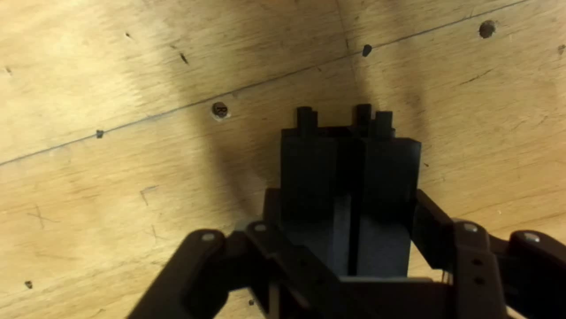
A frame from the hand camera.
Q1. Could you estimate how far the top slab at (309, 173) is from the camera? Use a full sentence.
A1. In this image, the depth of the top slab at (309, 173) is roughly 141 mm.

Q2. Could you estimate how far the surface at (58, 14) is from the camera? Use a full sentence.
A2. In this image, the depth of the surface at (58, 14) is roughly 167 mm.

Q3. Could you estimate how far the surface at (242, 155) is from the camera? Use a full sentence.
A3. In this image, the depth of the surface at (242, 155) is roughly 196 mm.

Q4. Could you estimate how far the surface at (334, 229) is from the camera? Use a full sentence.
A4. In this image, the depth of the surface at (334, 229) is roughly 145 mm.

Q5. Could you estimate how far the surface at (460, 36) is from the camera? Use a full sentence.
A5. In this image, the depth of the surface at (460, 36) is roughly 186 mm.

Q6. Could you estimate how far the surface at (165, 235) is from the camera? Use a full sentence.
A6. In this image, the depth of the surface at (165, 235) is roughly 207 mm.

